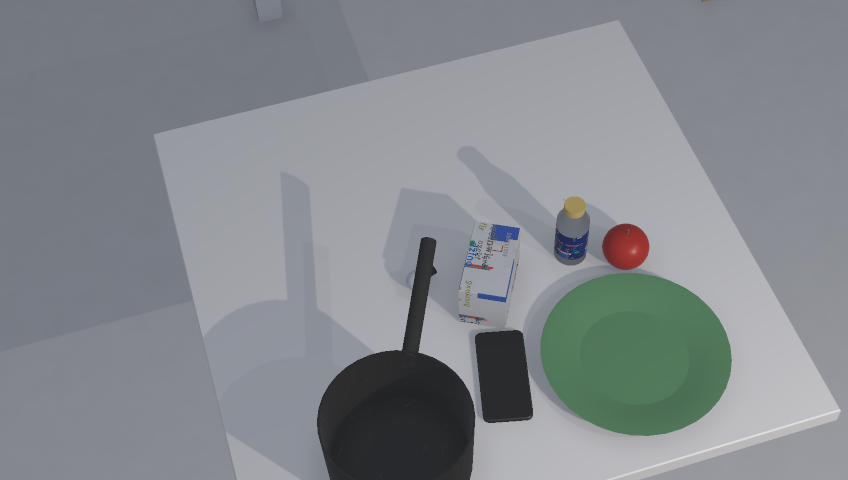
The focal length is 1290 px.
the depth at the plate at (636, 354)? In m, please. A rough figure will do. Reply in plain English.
That's 1.8 metres.

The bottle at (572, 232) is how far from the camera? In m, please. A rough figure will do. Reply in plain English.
That's 1.8 metres.

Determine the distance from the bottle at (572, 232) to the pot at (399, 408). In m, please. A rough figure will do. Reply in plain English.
About 0.3 metres.

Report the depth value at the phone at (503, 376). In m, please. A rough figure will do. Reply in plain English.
Approximately 1.8 metres.

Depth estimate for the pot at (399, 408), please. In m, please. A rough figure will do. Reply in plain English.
That's 1.8 metres.

